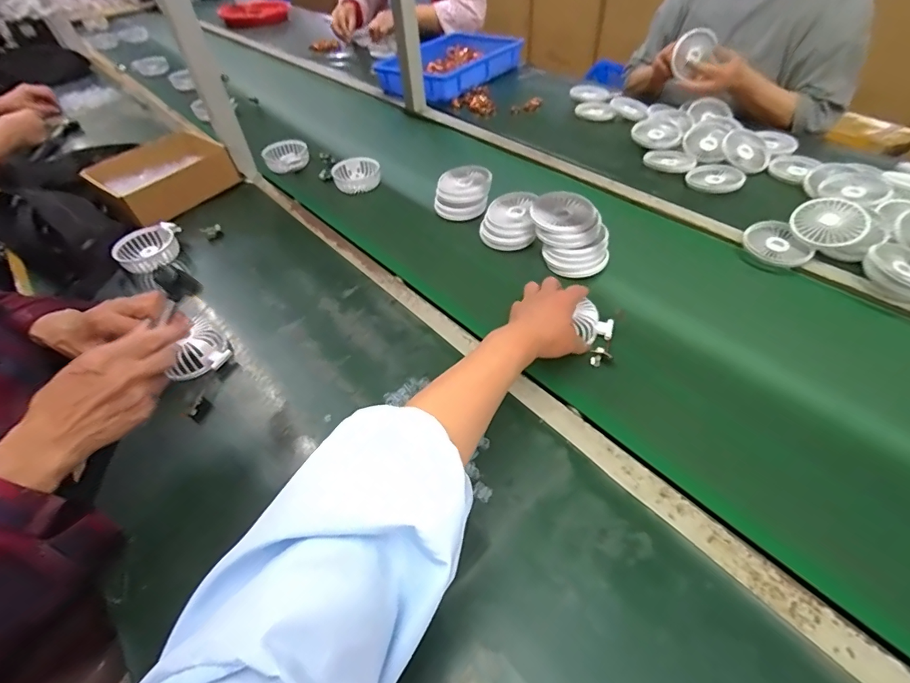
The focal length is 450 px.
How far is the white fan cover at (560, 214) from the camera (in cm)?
63.1
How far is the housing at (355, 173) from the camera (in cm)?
86.8
